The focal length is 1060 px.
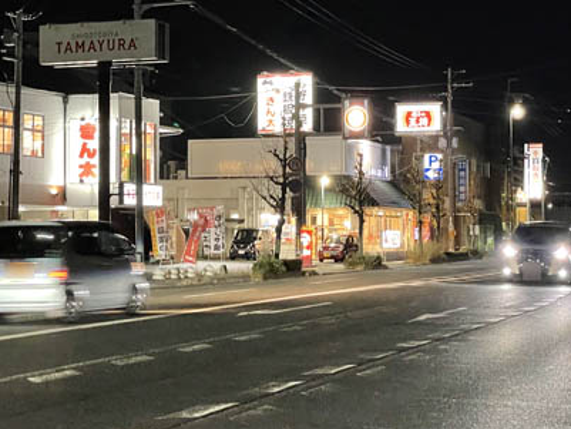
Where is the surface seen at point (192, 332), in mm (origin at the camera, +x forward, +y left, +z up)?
(16889, 1470, -1871)

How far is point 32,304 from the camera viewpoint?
59.6 feet

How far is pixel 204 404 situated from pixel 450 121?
48090 millimetres

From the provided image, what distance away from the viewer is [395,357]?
46.6 feet

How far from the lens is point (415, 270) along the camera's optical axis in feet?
147

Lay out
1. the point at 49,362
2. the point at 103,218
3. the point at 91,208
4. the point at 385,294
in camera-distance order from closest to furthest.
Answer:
1. the point at 49,362
2. the point at 385,294
3. the point at 103,218
4. the point at 91,208

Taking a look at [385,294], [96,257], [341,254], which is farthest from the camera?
[341,254]

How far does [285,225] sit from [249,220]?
2099 centimetres

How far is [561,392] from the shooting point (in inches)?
451

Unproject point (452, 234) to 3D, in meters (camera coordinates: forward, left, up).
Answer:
(56.80, -8.87, -1.05)

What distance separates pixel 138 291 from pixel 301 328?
4073 mm

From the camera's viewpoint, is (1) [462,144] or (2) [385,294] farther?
(1) [462,144]

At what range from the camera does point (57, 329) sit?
17410 mm

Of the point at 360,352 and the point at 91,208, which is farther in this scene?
the point at 91,208

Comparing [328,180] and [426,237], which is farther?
[426,237]

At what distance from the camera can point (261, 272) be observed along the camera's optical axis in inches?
1448

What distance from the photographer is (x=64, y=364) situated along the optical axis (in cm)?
1309

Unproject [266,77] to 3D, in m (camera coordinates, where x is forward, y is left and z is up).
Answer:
(52.02, 0.91, 6.75)

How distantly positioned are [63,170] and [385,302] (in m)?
24.9

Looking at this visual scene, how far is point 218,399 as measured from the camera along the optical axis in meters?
10.7

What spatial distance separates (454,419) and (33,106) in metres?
36.5

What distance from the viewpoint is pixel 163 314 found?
20.5 meters

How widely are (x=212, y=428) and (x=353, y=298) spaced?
52.1 ft
